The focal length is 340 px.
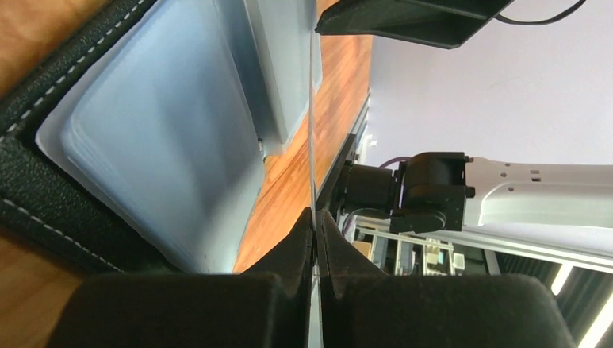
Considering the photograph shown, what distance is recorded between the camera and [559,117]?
59.3cm

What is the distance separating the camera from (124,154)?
0.238 ft

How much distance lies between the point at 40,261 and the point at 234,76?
2.97 inches

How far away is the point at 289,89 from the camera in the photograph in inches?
6.10

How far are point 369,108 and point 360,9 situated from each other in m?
0.564

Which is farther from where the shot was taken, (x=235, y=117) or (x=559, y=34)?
(x=559, y=34)

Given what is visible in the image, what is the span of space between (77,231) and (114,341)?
0.168 feet

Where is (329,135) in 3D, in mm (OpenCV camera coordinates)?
(23, -39, 344)

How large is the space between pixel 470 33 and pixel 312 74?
8.4 cm

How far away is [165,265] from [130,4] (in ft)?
0.227

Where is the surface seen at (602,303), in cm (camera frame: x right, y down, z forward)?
(236.8, 103.7, 262.5)

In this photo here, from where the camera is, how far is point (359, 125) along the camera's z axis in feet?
1.906

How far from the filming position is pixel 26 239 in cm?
6.7

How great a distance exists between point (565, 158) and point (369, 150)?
374 millimetres

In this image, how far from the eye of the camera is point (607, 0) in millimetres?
501

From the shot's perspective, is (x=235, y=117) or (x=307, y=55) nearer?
(x=235, y=117)

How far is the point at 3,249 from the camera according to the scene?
6.4 centimetres

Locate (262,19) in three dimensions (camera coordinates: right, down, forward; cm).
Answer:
(-1.5, -5.3, 11.9)

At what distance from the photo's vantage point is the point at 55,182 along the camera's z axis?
0.065m

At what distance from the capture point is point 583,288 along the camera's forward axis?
9.349ft

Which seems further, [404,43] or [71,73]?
[404,43]

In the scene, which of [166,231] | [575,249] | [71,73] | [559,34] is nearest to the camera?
[71,73]

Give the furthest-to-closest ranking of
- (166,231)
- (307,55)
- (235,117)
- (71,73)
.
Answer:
(307,55), (235,117), (166,231), (71,73)
